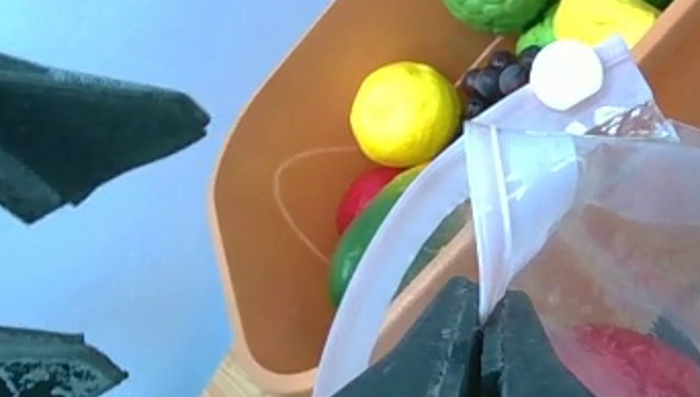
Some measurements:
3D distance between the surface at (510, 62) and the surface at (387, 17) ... 4 in
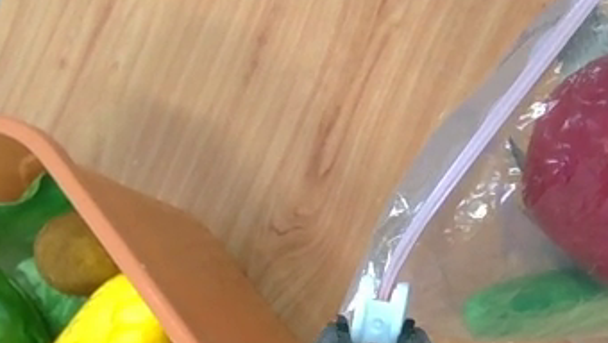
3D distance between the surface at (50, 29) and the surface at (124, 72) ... 3 in
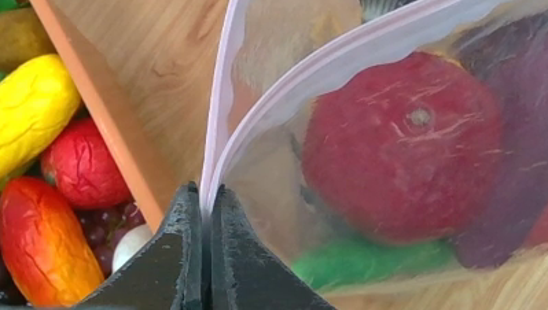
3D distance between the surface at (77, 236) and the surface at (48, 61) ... 4 in
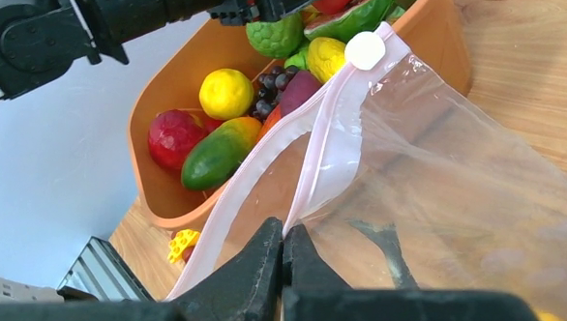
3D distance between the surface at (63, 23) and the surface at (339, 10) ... 11 in
